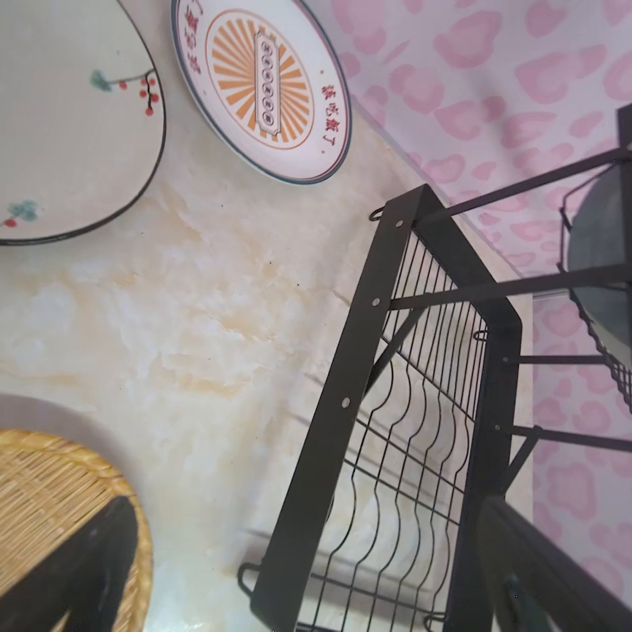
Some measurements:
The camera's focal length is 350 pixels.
The estimated depth of the dish rack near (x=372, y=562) from the camera is 0.371 meters.
The lateral shift required before the jaws line up with the dish rack is 0.075 meters to the right.
